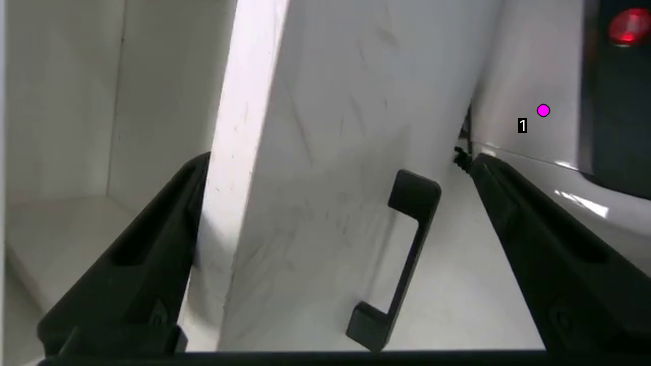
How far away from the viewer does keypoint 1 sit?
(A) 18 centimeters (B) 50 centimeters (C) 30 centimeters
(C) 30 centimeters
